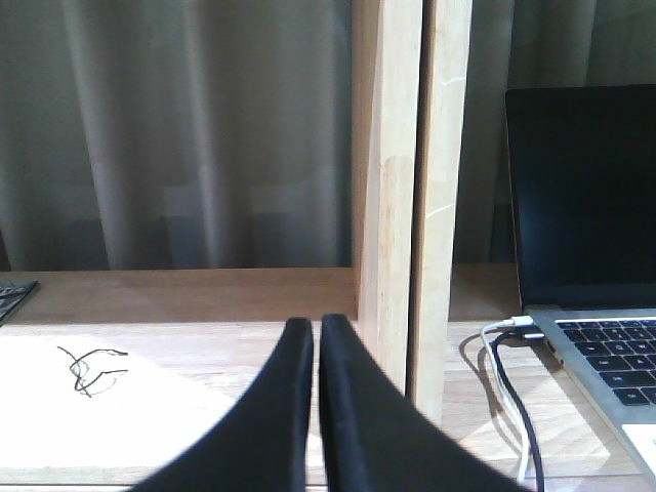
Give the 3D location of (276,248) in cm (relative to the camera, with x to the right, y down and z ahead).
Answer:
(-5.2, 3.1, 66.5)

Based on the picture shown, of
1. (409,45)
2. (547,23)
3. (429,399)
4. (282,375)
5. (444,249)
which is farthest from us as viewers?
(547,23)

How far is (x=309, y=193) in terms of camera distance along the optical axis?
0.642 m

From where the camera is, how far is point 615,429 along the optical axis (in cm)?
33.6

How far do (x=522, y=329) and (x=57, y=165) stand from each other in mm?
557

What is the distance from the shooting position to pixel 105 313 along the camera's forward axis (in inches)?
20.18

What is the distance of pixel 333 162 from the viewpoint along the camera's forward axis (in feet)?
2.063

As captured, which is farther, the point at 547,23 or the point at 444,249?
the point at 547,23

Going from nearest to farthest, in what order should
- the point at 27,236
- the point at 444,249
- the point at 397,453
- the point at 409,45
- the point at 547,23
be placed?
the point at 397,453, the point at 409,45, the point at 444,249, the point at 547,23, the point at 27,236

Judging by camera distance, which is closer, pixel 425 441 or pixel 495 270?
pixel 425 441

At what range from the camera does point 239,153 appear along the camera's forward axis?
2.057ft

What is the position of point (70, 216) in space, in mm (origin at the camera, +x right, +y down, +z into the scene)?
(-313, -11, 653)

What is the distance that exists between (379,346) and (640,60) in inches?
20.67

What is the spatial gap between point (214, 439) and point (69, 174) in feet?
2.110

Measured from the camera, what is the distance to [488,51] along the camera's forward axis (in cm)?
58.4

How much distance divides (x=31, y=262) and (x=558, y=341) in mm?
622

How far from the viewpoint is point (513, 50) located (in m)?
0.594

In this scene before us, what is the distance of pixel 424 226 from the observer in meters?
0.275

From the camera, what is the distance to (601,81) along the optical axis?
23.67 inches

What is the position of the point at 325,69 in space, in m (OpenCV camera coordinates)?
(0.011, -0.184, 0.599)

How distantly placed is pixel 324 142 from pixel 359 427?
0.566m

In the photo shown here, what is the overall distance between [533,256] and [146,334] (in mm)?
371

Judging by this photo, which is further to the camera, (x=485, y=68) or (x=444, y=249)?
(x=485, y=68)
